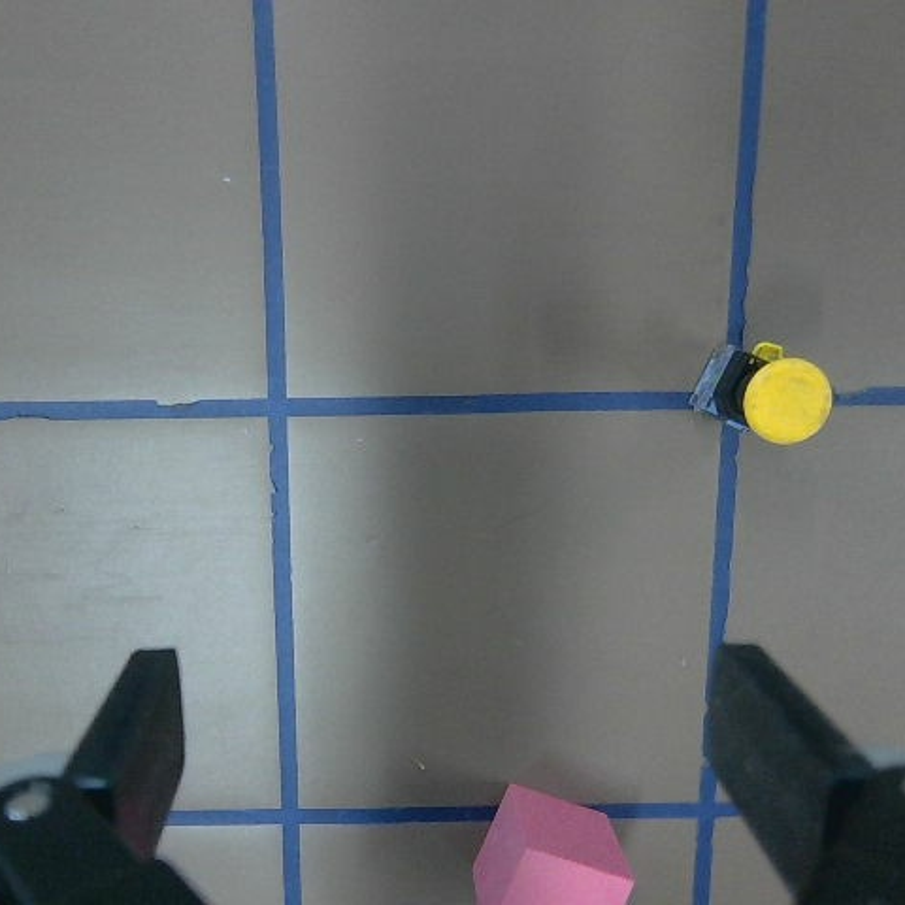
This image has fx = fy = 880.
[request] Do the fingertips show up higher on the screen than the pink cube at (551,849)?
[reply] yes
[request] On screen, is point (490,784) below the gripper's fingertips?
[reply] yes
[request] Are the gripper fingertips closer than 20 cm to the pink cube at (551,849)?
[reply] no
